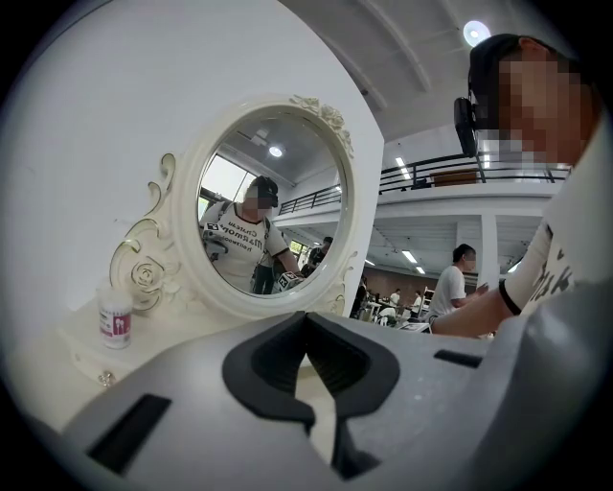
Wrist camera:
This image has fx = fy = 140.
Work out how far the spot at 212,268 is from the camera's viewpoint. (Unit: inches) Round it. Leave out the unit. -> 10
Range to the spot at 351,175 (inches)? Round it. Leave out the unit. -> 19
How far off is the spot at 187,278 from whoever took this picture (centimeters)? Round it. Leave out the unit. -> 22
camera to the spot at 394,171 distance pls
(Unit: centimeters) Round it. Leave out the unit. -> 271
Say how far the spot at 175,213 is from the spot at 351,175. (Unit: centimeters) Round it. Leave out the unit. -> 53
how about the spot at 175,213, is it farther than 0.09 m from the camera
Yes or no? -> Yes
